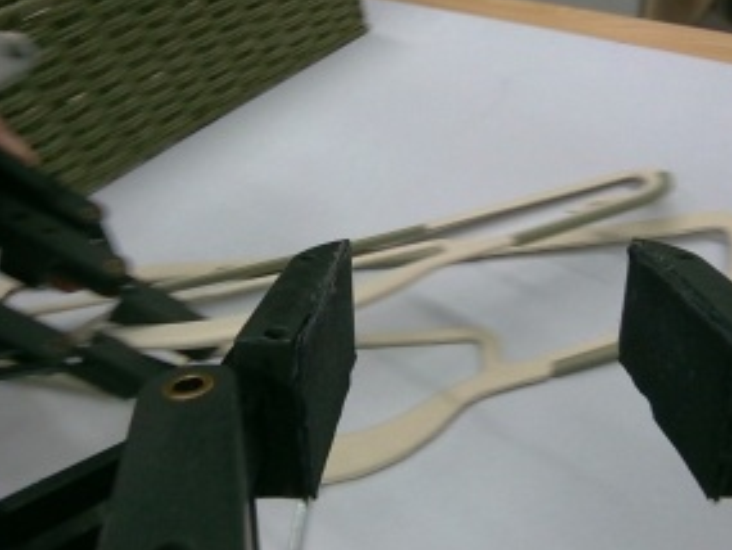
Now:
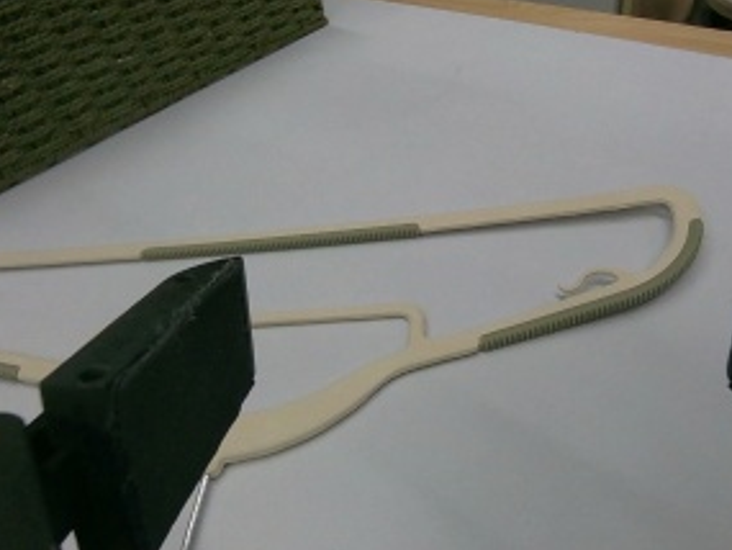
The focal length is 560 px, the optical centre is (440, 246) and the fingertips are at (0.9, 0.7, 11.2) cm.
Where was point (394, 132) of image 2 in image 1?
[447, 148]
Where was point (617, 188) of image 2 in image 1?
[677, 214]
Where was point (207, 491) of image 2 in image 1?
[307, 509]
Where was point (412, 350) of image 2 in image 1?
[486, 375]
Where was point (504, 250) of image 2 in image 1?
[568, 274]
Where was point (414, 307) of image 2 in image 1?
[486, 331]
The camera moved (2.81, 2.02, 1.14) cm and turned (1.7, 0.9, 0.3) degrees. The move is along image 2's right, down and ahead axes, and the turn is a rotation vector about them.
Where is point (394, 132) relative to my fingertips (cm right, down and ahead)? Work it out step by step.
In image 1: (447, 148)
Lens distortion: small
With the camera's turn undone = (447, 148) rotated by (-1.7, -0.9, -0.3) degrees = (438, 165)
Parallax in x = 438 − 394 = 44 px
Pixels from centre = 438 − 440 = -2 px
Depth = (focal length × move right − pixels from centre × move ahead) ÷ parallax = (560 × 2.81 − (-2) × 1.14) ÷ 44 = (1573.6 − (-2.28)) ÷ 44 = 1575.88 ÷ 44 = 35.8 cm
Right of the camera = (x − centre x) × depth ÷ focal length = (394 − 440) × 35.8 ÷ 560 = -2.9 cm
Down from the camera = (y − centre y) × depth ÷ focal length = (132 − 246) × 35.8 ÷ 560 = -7.3 cm
From the fingertips = (right, down, depth) − fingertips = (-2.9, -7.3, 35.8) − (0.9, 0.7, 11.2) = (-3.8, -8.0, 24.6) cm
Would the fingertips close on that exact spot? no
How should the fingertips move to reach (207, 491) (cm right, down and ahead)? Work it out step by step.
In image 1: (307, 509)
Lens distortion: small
With the camera's turn undone = (307, 509) rotated by (-1.7, -0.9, -0.3) degrees = (297, 531)
Parallax in x = 297 − 207 = 90 px
Pixels from centre = 297 − 440 = -143 px
Depth = (focal length × move right − pixels from centre × move ahead) ÷ parallax = (560 × 2.81 − (-143) × 1.14) ÷ 90 = (1573.6 − (-163.02)) ÷ 90 = 1736.62 ÷ 90 = 19.3 cm
Right of the camera ≈ -8.1 cm
Down from the camera ≈ 8.5 cm
From the fingertips = (right, down, depth) − fingertips = (-8.1, 8.5, 19.3) − (0.9, 0.7, 11.2) = (-9.0, 7.8, 8.1) cm
Would the fingertips close on that exact spot? no
